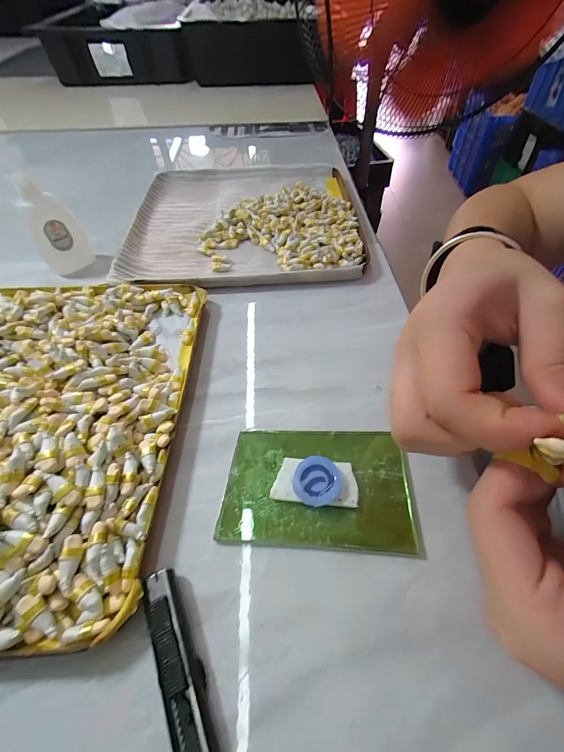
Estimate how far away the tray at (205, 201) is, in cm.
36.8
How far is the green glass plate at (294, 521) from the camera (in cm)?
18.9
